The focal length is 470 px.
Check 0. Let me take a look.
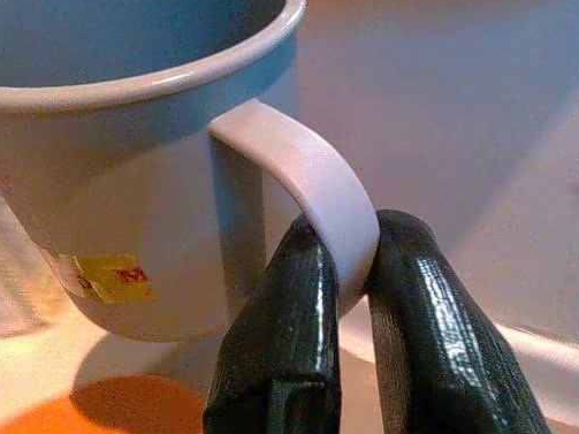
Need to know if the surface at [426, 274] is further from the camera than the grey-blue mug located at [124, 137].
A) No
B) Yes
A) No
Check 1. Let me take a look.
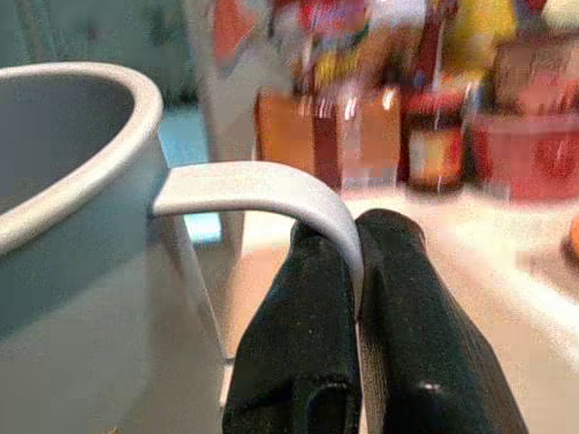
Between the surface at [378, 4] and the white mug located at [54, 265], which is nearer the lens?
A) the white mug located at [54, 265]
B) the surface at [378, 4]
A) the white mug located at [54, 265]
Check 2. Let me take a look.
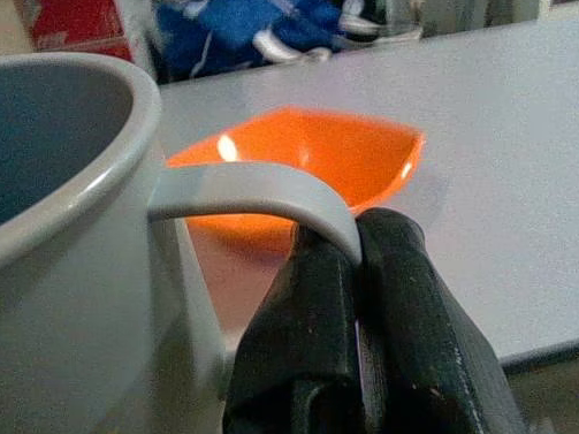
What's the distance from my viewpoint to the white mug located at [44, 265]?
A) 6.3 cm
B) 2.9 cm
A) 6.3 cm
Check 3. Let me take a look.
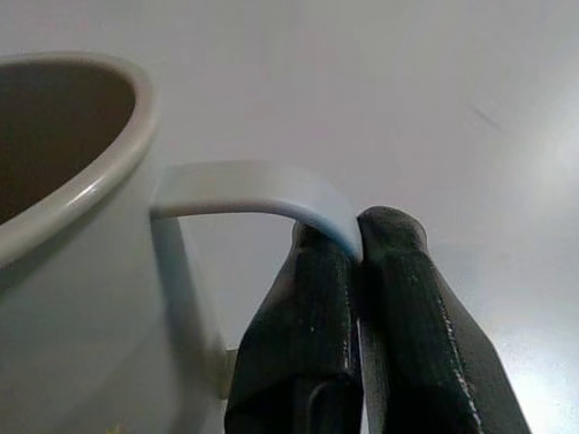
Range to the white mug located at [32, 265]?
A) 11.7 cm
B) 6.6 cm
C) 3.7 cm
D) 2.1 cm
B) 6.6 cm
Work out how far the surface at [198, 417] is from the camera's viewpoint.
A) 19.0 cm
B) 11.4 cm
B) 11.4 cm
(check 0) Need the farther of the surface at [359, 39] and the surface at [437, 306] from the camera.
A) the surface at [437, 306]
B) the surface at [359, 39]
B) the surface at [359, 39]
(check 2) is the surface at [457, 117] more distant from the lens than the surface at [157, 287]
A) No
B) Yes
B) Yes
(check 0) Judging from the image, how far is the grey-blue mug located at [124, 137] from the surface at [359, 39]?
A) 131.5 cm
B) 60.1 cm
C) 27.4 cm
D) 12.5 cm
D) 12.5 cm
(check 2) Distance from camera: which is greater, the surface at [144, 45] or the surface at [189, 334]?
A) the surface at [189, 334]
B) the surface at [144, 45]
B) the surface at [144, 45]
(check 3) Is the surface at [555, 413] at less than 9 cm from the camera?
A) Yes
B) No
B) No
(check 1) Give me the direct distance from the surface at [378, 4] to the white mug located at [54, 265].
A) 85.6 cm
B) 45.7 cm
B) 45.7 cm
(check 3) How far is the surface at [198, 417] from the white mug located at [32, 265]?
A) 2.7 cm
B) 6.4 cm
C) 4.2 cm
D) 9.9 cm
B) 6.4 cm
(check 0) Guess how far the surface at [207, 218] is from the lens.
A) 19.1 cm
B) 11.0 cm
B) 11.0 cm
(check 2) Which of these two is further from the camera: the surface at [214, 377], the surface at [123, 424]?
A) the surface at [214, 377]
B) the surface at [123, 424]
A) the surface at [214, 377]
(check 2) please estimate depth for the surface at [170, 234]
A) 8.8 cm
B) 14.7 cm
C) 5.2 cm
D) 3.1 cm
A) 8.8 cm
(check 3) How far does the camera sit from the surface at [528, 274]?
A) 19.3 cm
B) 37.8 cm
A) 19.3 cm
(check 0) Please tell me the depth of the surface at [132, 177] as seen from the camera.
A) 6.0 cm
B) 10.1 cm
B) 10.1 cm
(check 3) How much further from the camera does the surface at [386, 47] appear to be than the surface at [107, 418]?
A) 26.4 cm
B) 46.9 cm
A) 26.4 cm
